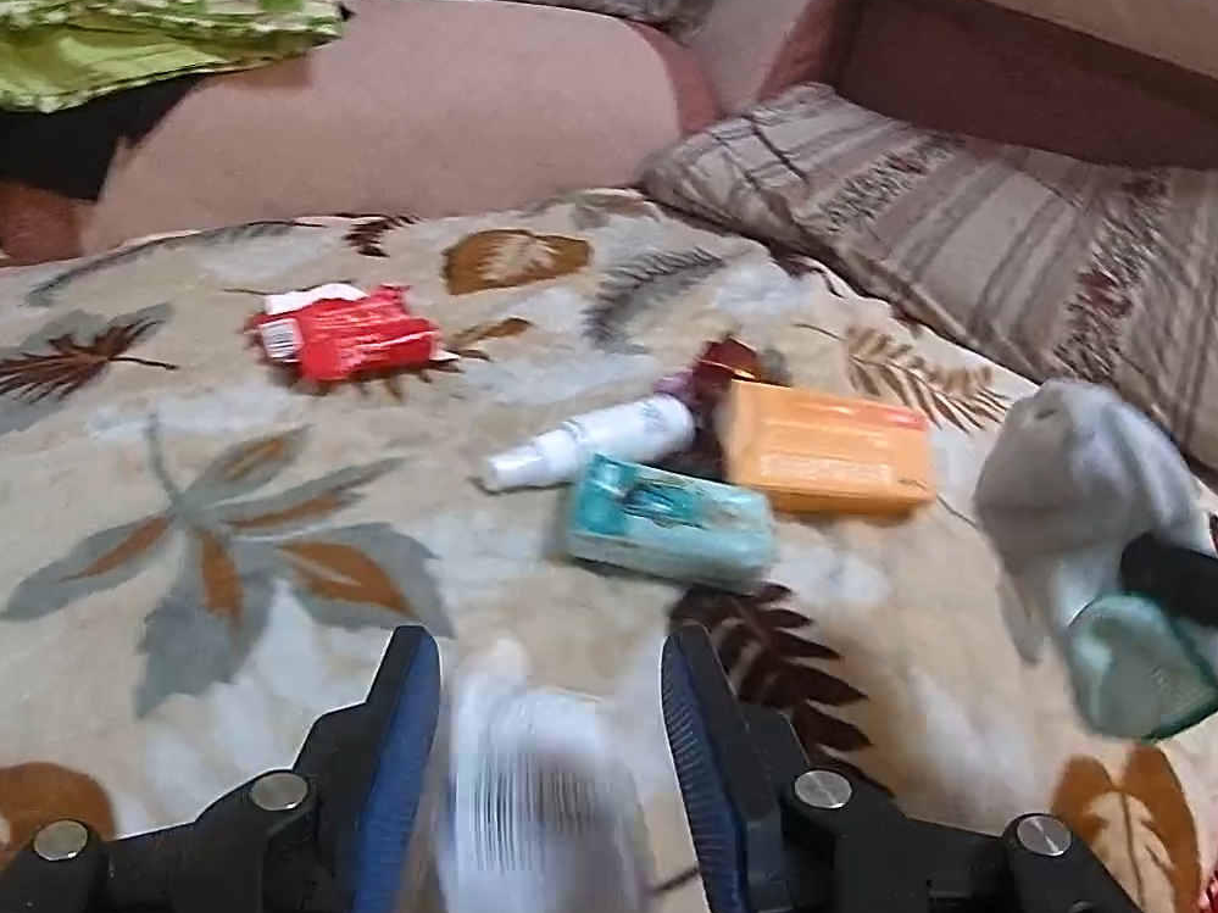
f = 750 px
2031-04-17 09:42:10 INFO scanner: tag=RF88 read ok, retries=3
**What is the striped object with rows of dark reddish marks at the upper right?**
It looks like a striped pillow or cushion.

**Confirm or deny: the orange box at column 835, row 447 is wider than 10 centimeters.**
Nope.

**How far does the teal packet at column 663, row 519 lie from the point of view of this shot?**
Roughly 27.1 centimeters.

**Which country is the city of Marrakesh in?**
Marrakesh is in Morocco.

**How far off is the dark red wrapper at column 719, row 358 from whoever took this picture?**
The dark red wrapper at column 719, row 358 sits about 33.7 centimeters away.

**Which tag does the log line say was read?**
RF88

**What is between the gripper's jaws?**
A blurry white packet with a barcode is between the jaws, though it's not clear whether they are gripping it.

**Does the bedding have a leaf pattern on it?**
Yes, it does.

